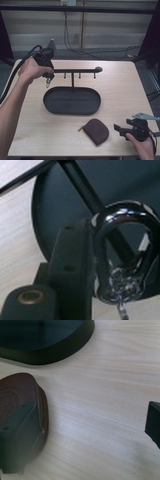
The surface at (102, 169) is at a depth of 10.8 inches.
The distance between the lens and the surface at (17, 317) is 2.5 inches.
The image puts the surface at (14, 255) at a depth of 11.2 inches.
The surface at (102, 169) and the surface at (14, 255) sit about 4.3 inches from each other.
In this image, the depth of the surface at (57, 190) is roughly 10.9 inches.
The surface at (25, 237) appears at a camera distance of 11.2 inches.
Taking depth into account, the surface at (28, 183) and the surface at (21, 168) are 0.5 inches apart.
